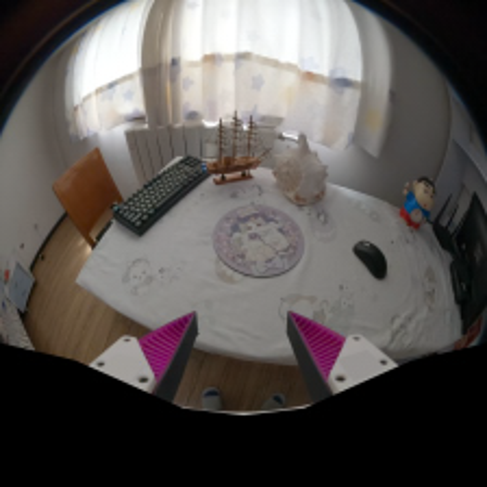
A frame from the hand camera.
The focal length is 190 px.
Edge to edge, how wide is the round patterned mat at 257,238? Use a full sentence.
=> Edge to edge, the round patterned mat at 257,238 spans 21.9 cm.
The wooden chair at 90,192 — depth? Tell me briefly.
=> The wooden chair at 90,192 sits 70.5 cm from the camera.
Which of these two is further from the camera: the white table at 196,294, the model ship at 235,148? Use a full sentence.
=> Checking the white table at 196,294 against the model ship at 235,148, the farther from the camera turns out to be the model ship.
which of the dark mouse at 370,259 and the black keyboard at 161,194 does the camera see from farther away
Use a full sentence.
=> For the dark mouse at 370,259 versus the black keyboard at 161,194, the deeper object is the black keyboard.
